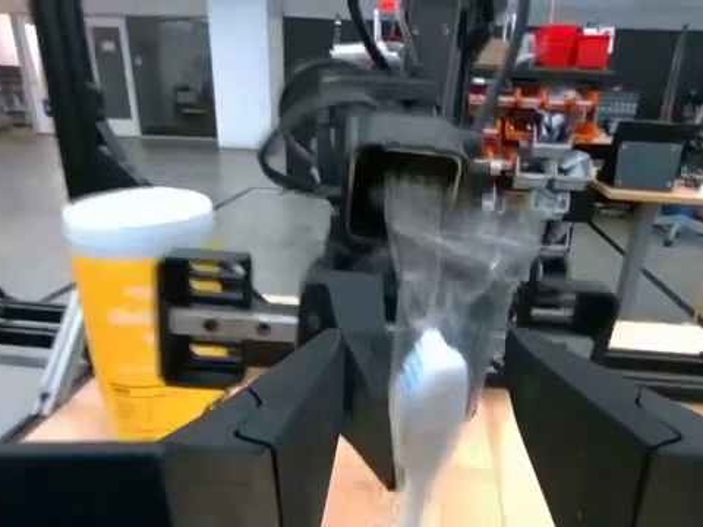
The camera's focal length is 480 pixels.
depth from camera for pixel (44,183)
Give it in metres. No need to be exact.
Approximately 4.8 m
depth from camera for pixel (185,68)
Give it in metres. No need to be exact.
Approximately 5.0 m
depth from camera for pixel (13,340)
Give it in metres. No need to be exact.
Approximately 0.6 m
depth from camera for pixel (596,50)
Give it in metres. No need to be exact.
Approximately 1.8 m
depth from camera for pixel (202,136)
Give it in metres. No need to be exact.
Approximately 5.3 m
